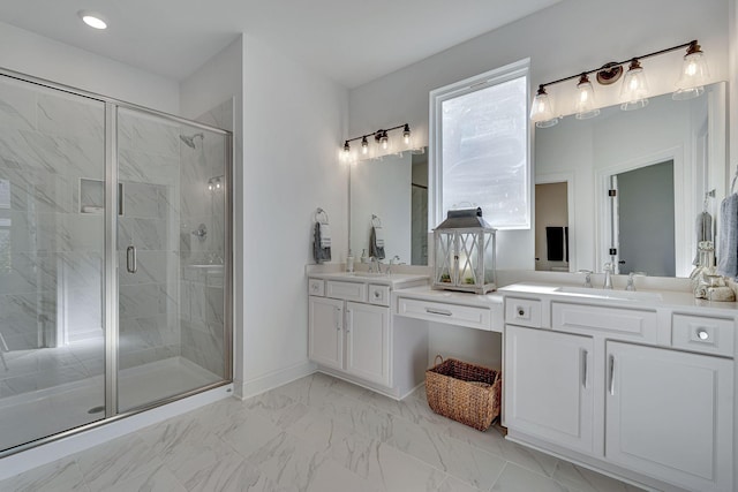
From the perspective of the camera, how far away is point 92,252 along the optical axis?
7.41 feet

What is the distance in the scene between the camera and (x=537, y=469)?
5.71ft

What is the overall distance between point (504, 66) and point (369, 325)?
7.09 ft

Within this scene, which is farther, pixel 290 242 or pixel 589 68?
pixel 290 242

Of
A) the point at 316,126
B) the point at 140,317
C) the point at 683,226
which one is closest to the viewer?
the point at 683,226

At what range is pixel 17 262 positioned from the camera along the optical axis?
7.08 feet

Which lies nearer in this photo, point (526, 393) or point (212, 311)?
point (526, 393)

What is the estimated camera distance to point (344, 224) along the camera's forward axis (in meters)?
3.44

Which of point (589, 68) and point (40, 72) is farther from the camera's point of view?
point (40, 72)

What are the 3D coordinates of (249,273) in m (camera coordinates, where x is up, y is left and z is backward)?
(-0.22, 0.93, -2.63)

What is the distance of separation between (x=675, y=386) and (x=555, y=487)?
0.71 meters

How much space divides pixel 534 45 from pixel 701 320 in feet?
6.39

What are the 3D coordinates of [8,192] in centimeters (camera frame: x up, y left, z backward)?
(33, 224, -210)

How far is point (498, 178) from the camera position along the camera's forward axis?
2.55 m

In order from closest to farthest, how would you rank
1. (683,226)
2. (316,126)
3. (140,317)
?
(683,226) < (140,317) < (316,126)

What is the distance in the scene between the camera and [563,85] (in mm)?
2221

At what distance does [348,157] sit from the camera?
3.44 m

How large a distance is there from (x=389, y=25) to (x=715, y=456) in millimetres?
3000

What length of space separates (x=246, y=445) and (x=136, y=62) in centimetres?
330

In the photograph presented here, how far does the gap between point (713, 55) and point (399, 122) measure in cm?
202

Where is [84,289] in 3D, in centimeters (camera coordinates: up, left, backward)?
(-31, 199, -236)

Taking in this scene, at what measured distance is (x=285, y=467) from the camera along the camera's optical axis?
5.83 ft

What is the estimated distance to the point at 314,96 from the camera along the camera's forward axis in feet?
10.3
